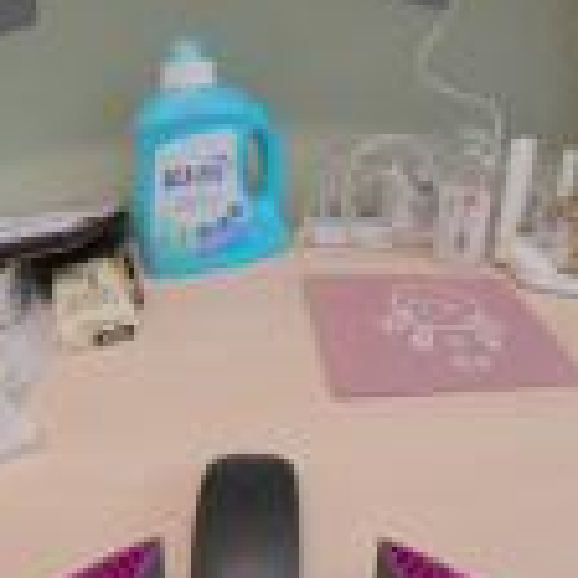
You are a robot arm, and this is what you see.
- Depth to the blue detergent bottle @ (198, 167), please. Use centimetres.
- Its depth is about 47.3 cm.
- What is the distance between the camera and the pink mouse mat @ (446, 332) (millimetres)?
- The depth is 422 mm.
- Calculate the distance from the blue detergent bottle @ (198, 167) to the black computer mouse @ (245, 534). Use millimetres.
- Just about 380 mm.
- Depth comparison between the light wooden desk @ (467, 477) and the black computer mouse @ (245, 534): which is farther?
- I'd go with the light wooden desk.
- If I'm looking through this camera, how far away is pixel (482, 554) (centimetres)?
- Roughly 21.3 cm from the viewpoint.
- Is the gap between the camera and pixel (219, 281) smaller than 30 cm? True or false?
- false
